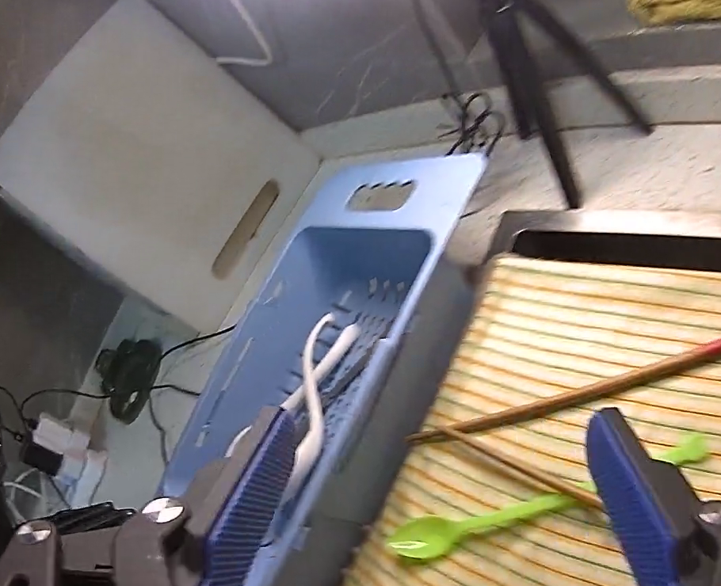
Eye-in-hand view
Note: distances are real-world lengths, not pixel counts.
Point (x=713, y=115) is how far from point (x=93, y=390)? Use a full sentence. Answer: The distance from point (x=93, y=390) to point (x=713, y=115) is 0.893 m.
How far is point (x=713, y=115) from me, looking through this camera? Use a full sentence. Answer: Point (x=713, y=115) appears at a camera distance of 0.281 m.
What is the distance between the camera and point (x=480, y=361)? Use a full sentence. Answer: From the viewpoint of this photo, point (x=480, y=361) is 0.281 m away.
